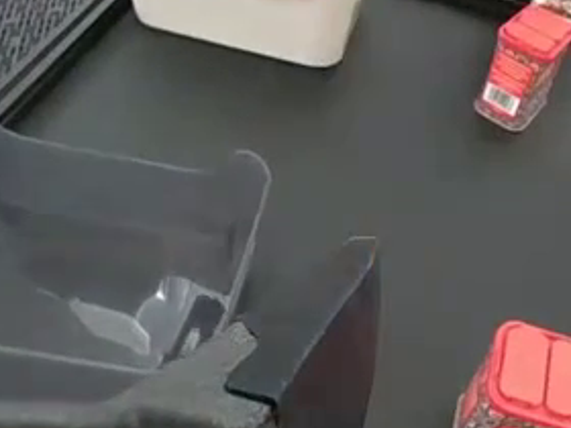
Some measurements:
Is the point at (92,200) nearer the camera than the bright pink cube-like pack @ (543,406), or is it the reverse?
The bright pink cube-like pack @ (543,406).
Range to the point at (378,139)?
51.5 centimeters.
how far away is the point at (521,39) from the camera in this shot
47.6 centimeters.
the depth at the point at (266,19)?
53.1 centimeters.
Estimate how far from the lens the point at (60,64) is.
53.2 centimeters.
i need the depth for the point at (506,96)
50.8 centimeters.
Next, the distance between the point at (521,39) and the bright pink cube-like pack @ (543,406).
29.6 centimeters.
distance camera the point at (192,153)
49.4 centimeters.
